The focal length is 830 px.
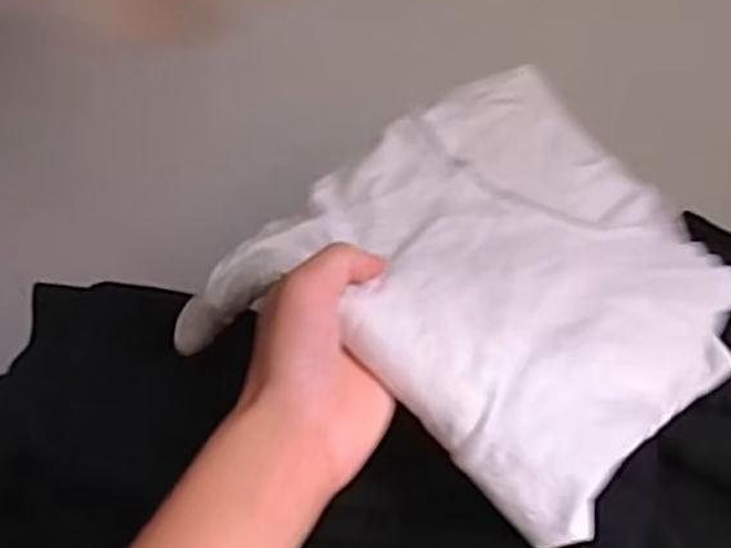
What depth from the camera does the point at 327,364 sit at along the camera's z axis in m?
0.368

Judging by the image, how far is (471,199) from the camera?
1.663ft

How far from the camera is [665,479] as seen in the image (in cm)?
46.4

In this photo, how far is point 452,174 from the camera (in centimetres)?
51.2

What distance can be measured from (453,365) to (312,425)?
0.078 metres

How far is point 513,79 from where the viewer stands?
1.774 feet

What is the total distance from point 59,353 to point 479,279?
0.915ft

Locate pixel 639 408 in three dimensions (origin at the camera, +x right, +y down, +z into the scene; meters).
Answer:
(0.143, 0.070, 0.421)

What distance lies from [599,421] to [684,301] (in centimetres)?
11.6

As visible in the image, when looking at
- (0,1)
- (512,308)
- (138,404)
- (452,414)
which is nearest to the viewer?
(452,414)

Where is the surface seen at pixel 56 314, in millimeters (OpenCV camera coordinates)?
(-207, 27, 574)

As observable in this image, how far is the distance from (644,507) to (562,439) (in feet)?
0.330

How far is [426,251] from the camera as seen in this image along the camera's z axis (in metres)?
0.457

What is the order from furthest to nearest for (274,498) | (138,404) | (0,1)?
(0,1) → (138,404) → (274,498)

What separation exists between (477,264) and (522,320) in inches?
1.90

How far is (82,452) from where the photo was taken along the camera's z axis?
52.8 centimetres

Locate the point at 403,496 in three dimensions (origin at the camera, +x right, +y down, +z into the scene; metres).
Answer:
(0.021, 0.123, 0.457)

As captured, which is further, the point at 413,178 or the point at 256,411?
the point at 413,178

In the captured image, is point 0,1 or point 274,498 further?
point 0,1

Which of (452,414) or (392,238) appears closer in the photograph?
(452,414)

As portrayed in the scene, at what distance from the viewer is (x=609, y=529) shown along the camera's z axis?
42.9 cm

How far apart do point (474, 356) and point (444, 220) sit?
0.398 feet

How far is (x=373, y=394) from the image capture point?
390 mm
